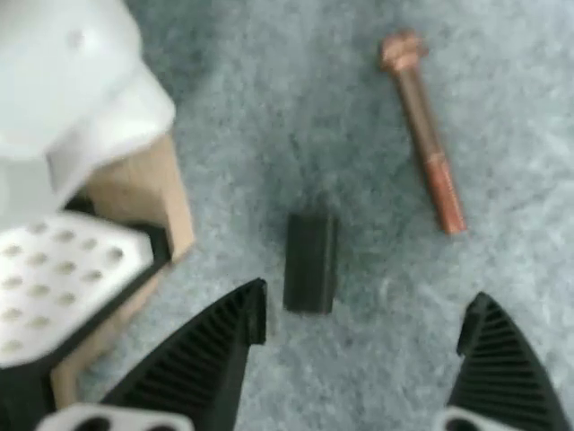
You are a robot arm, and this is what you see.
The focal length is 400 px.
<question>From where this photo was taken, how far away is the loose bolt near x=421, y=135? No need to be exact.</question>
<answer>About 6 in.</answer>
<question>Would you say the spot at x=374, y=292 lies more than 9 in from where the camera is?</question>
<answer>No.</answer>
<question>How far would I have to move to get from the loose bolt near x=421, y=135 to the spot at x=199, y=148 in a straight line? No need to be exact.</question>
<answer>About 3 in.</answer>
